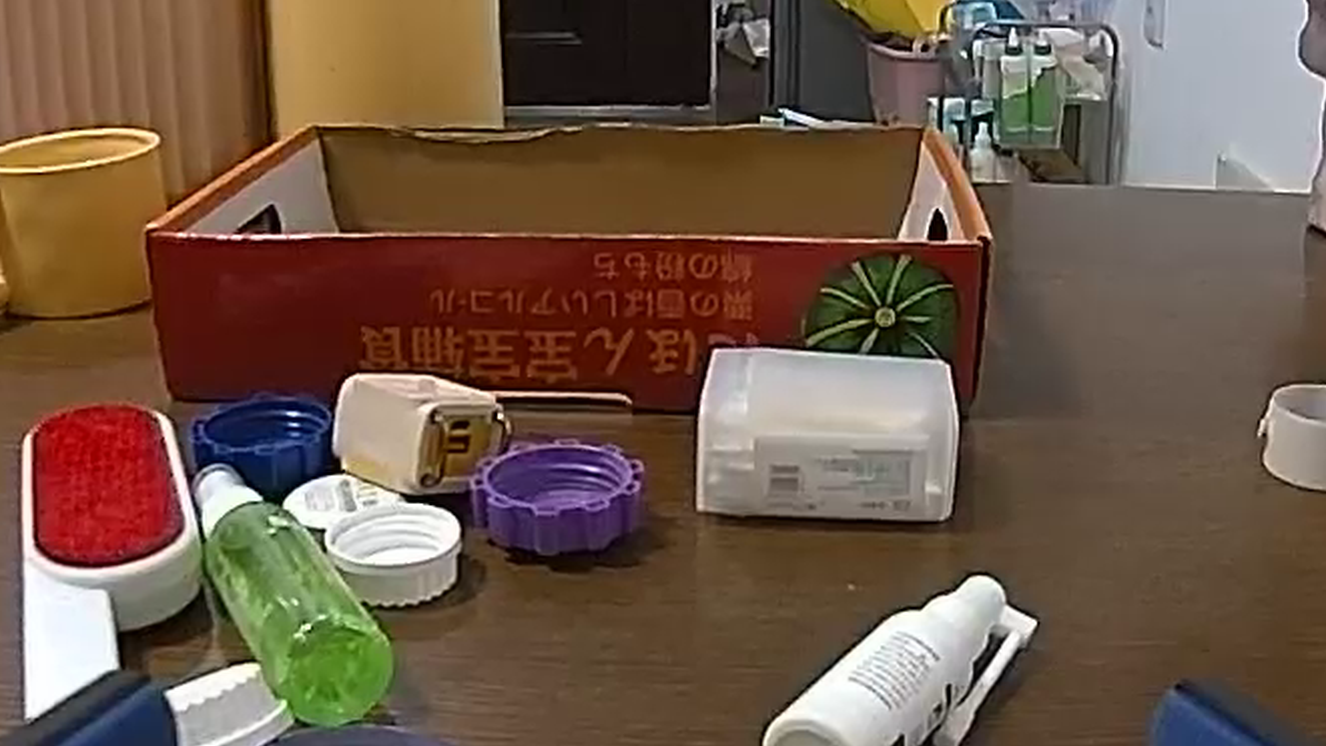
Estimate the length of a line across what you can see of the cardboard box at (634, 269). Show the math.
Physical size ≈ 31.7 cm
Edges: (153, 269), (987, 269)
Apparent size = 987 - 153 = 834 px
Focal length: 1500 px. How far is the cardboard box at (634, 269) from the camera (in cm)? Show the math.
Depth = focal length · physical size / apparent size = 1500 · 31.7 / 834 = 57.0 cm
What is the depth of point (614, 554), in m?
0.459
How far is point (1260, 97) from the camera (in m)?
1.648
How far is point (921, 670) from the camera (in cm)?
34.8
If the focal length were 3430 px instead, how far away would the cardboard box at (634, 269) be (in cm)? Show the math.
Depth = focal length · physical size / apparent size = 3430 · 31.7 / 834 = 130.4 cm
